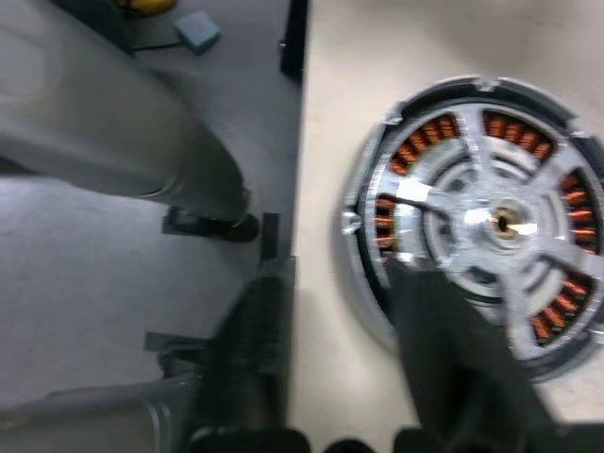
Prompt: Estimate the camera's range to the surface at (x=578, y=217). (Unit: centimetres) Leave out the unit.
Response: 12.4

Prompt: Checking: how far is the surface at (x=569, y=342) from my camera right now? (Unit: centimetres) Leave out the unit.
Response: 11.9

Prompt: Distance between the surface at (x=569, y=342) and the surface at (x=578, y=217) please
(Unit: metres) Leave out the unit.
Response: 0.041

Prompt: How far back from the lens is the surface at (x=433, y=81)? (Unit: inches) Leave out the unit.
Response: 5.8

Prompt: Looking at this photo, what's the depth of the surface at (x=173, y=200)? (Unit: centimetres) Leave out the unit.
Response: 33.3

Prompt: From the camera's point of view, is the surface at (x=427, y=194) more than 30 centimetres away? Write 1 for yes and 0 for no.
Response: 0

